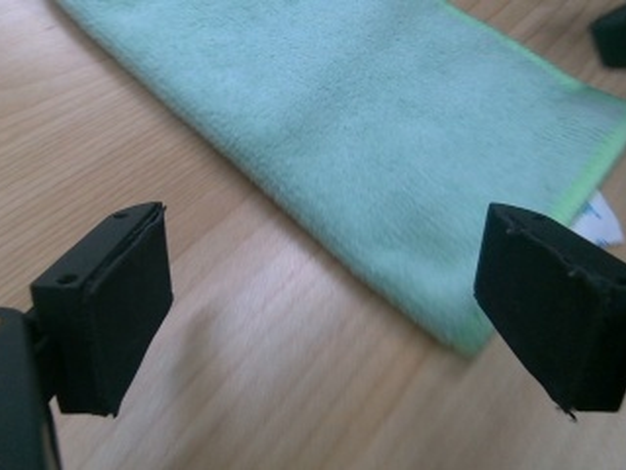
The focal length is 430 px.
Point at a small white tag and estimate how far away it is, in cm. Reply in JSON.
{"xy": [597, 228], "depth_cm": 14.3}
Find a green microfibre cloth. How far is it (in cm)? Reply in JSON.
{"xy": [388, 114], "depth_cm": 15.6}
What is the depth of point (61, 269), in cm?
7.1
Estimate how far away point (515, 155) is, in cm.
14.9
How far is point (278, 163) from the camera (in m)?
0.144
